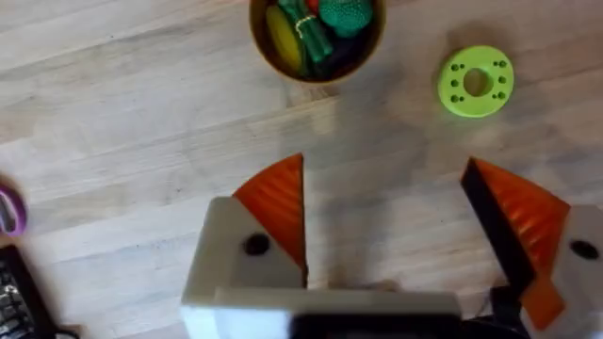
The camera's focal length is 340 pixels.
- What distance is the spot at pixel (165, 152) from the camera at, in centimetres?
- I'd say 49.0 centimetres.
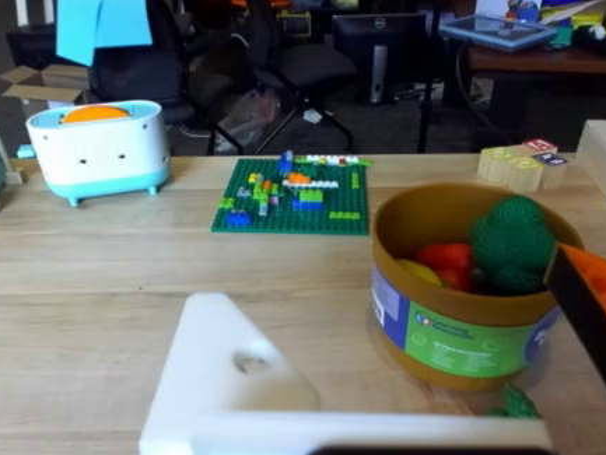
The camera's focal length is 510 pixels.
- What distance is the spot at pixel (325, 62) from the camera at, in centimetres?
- I'd say 280.0 centimetres.
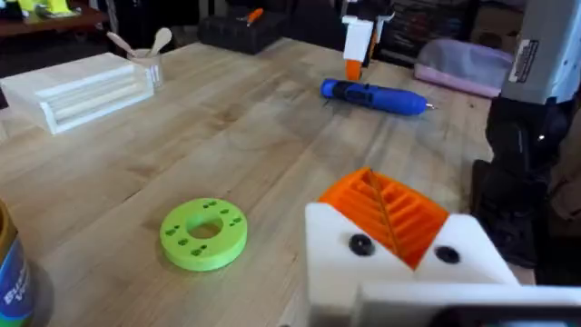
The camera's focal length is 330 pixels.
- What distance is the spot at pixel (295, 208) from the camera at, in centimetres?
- I'd say 42.5 centimetres.
